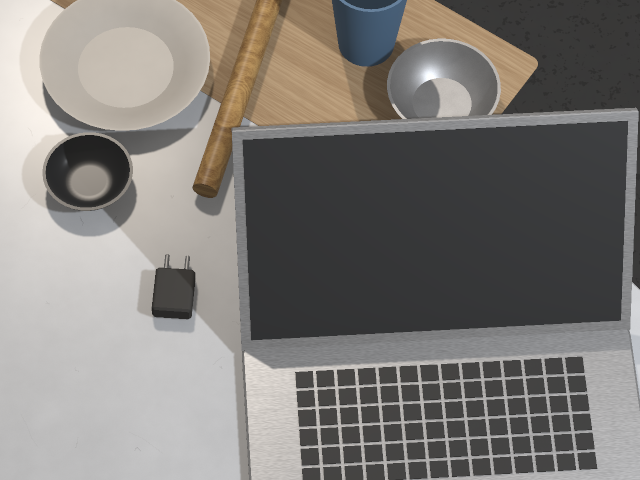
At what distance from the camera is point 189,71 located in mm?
2361

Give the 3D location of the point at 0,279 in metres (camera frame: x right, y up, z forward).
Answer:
(-0.297, -0.037, 2.264)

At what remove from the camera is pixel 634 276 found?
3.21 m

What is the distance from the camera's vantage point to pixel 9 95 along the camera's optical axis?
2.36 meters

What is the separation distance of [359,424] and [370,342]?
3.25 inches

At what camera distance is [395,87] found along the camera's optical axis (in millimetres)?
2344

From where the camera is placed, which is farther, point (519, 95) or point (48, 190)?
point (519, 95)

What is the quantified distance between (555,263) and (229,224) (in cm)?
31.6

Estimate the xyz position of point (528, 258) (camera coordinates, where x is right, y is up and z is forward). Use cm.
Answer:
(18.8, -1.7, 219.5)

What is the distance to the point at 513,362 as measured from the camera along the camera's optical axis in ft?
7.27

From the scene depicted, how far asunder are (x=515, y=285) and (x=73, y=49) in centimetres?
50.5

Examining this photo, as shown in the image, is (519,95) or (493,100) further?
(519,95)

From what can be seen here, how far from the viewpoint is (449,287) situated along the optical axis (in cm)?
220.4

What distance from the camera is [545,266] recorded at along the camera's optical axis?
2.20 metres

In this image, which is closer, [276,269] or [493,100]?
[276,269]

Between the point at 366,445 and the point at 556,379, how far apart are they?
0.609ft

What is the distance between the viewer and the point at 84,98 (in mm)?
2349
